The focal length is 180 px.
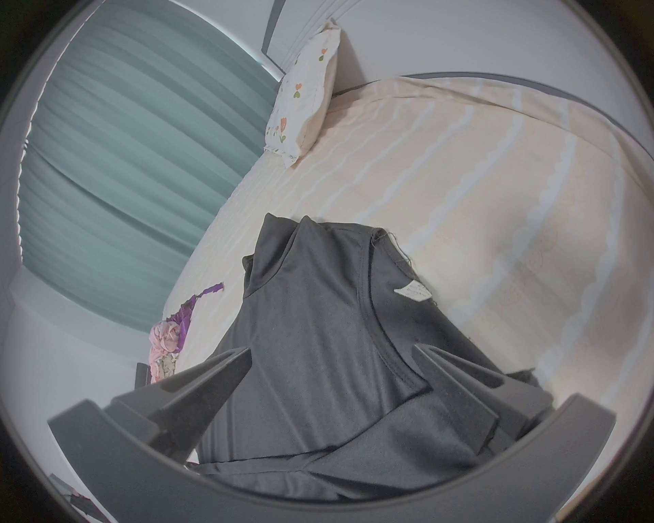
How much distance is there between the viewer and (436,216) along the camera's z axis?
156 mm

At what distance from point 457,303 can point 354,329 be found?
9.2cm

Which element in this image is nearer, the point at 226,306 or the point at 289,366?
the point at 289,366

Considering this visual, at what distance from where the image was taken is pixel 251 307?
273 millimetres

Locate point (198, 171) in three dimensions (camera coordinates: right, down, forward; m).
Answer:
(-0.970, -0.689, 1.069)

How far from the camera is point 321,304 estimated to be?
0.633ft

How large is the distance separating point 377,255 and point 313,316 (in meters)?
0.096

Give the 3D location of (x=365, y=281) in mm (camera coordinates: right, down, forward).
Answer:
(38, 19, 167)

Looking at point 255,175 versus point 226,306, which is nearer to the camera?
point 226,306

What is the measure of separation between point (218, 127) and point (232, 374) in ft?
5.031

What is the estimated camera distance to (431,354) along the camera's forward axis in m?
0.073

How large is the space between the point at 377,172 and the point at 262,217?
31.1 cm

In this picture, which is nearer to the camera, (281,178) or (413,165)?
(413,165)

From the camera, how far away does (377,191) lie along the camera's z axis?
0.727 ft

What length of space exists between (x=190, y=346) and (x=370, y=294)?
0.570m

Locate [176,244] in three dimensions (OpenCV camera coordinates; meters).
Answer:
(-1.358, -0.151, 1.296)

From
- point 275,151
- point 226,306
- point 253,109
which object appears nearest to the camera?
point 226,306

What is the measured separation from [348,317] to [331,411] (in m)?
0.092

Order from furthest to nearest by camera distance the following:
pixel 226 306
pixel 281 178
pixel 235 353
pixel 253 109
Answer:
1. pixel 253 109
2. pixel 281 178
3. pixel 226 306
4. pixel 235 353

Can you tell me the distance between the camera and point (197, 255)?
3.000ft

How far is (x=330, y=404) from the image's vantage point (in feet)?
0.447

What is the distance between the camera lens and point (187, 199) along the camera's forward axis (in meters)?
1.144

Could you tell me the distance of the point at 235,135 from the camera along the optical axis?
1.048m
